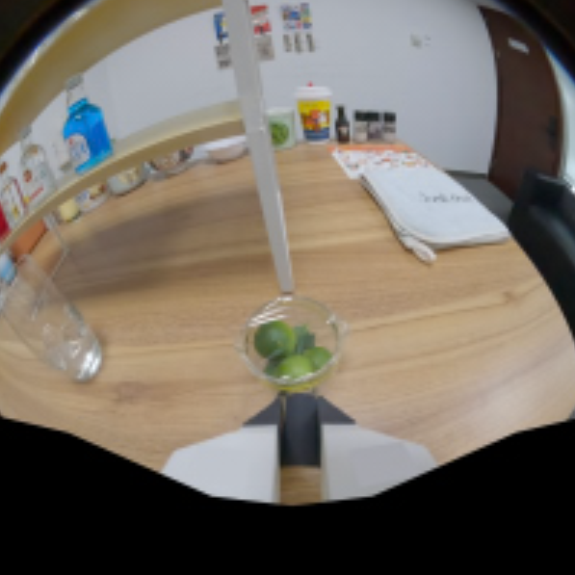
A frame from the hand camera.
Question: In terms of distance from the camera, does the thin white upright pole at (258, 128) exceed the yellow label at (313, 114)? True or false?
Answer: false

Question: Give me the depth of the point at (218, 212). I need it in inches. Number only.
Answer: 14.1

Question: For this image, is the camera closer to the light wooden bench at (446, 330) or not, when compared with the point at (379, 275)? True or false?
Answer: true

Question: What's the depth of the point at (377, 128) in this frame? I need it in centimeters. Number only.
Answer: 49.2

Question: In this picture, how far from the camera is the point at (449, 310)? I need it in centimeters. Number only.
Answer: 19.9

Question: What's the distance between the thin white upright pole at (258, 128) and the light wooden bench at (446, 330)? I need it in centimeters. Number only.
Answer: 21.2

